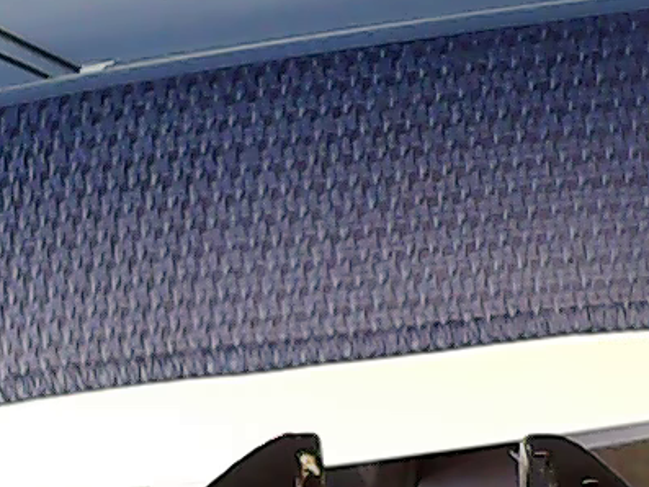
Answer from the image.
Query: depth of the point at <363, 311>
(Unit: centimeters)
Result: 32.6
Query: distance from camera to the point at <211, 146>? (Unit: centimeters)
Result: 32.6
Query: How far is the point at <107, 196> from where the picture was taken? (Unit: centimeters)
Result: 33.2
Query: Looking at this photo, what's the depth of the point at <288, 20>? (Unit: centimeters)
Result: 29.9
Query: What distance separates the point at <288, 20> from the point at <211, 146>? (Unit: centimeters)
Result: 4.9
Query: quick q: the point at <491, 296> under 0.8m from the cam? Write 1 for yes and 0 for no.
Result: 1
